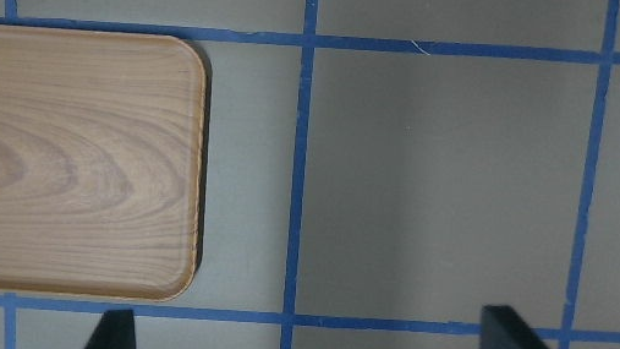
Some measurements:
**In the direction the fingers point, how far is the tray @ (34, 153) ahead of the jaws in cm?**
32.0cm.

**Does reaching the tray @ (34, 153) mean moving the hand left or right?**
Left.

